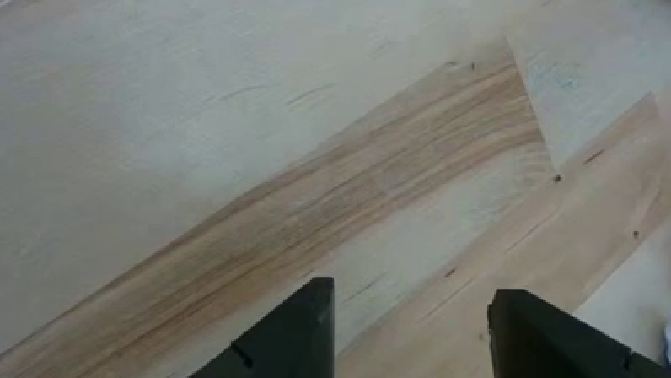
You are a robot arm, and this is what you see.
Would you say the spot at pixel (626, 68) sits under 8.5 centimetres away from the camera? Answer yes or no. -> no
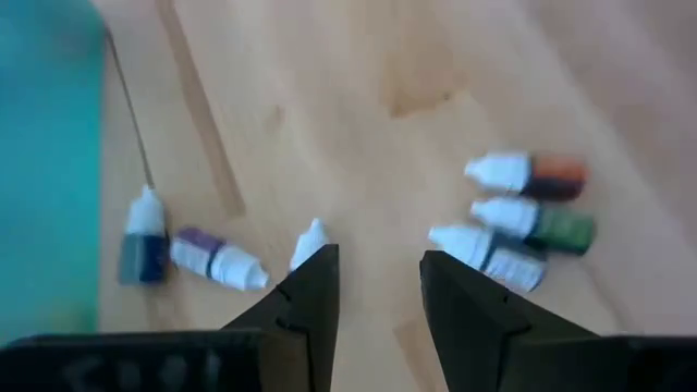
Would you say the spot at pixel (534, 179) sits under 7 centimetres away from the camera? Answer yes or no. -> no
